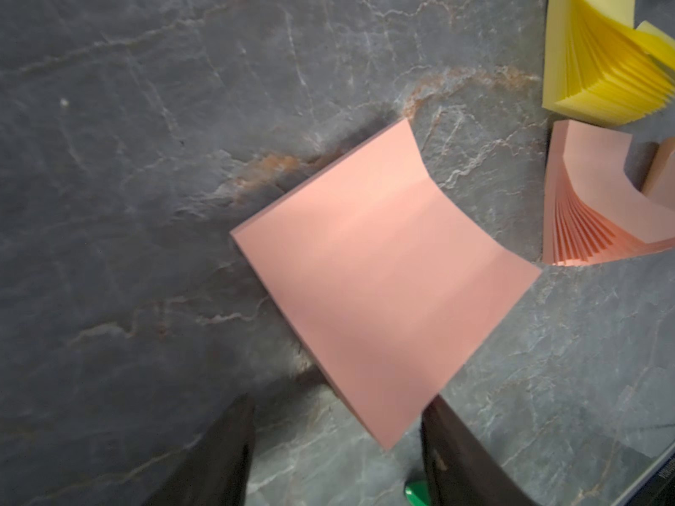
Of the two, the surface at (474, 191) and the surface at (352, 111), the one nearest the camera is the surface at (352, 111).
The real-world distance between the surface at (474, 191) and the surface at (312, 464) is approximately 5.3 inches.
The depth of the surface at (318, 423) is 4.4 inches.
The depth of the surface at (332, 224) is 3.9 inches.
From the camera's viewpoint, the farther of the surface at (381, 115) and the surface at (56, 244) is the surface at (381, 115).
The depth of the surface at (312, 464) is 4.4 inches.
